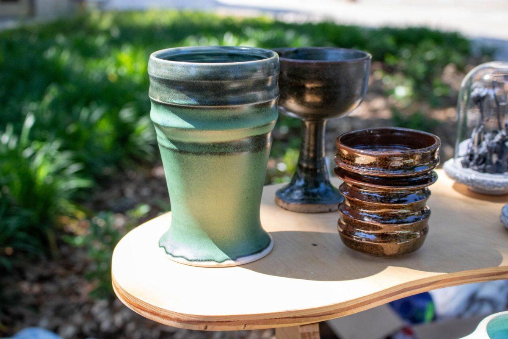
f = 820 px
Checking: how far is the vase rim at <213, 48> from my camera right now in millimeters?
672 mm.
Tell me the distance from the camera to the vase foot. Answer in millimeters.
I'd say 650 mm.
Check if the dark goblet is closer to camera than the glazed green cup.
no
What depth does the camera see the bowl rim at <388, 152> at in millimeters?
It's roughly 627 mm from the lens.
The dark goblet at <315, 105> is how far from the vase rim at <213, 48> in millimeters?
Estimated: 104 mm.
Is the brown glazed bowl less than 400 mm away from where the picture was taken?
no
